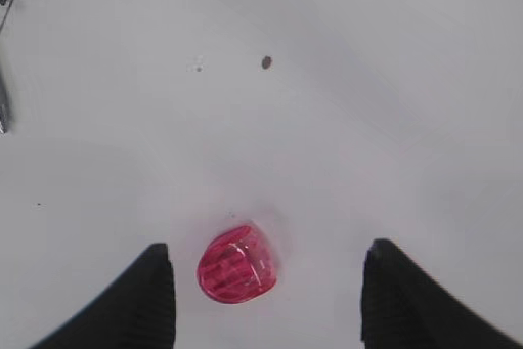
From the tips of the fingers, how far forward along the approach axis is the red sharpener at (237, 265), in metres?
About 0.126 metres.
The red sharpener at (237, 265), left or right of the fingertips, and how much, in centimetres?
Left by 1.3 centimetres.
